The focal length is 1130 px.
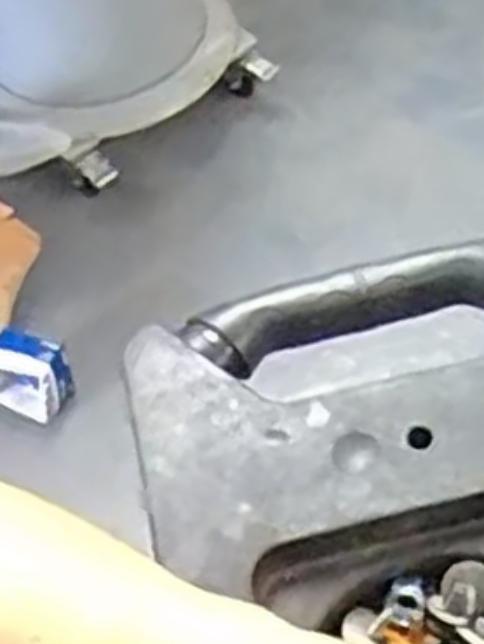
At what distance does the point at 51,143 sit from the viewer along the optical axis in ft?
5.842

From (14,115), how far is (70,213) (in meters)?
0.177

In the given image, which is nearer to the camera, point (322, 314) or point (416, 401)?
point (416, 401)

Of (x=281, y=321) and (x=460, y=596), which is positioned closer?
(x=460, y=596)

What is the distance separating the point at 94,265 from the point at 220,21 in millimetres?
464

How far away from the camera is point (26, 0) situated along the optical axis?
159.8 cm

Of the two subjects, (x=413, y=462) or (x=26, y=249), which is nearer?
(x=413, y=462)

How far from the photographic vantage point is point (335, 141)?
6.549 feet

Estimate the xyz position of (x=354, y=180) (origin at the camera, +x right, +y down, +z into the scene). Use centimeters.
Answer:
(19.9, -25.1, 197.9)

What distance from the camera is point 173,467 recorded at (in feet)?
1.606

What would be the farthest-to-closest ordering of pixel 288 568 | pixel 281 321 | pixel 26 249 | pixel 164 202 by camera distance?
pixel 164 202 > pixel 26 249 > pixel 281 321 > pixel 288 568

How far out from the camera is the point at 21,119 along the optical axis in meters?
1.833

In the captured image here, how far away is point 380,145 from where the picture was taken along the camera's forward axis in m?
1.986

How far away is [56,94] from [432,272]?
1314 millimetres

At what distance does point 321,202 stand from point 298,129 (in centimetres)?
15.0

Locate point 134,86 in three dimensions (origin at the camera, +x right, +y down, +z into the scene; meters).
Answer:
(-0.167, -0.372, 1.792)

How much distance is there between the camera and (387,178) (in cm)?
197.2

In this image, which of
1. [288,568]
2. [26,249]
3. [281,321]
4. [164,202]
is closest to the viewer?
[288,568]

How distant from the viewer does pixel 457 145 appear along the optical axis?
2.015m

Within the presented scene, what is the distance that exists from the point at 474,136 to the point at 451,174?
0.326ft

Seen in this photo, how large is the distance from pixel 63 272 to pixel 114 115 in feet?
0.865

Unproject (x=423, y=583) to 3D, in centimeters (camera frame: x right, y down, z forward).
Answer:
(7.8, 11.1, 47.8)

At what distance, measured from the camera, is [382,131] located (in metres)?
2.001
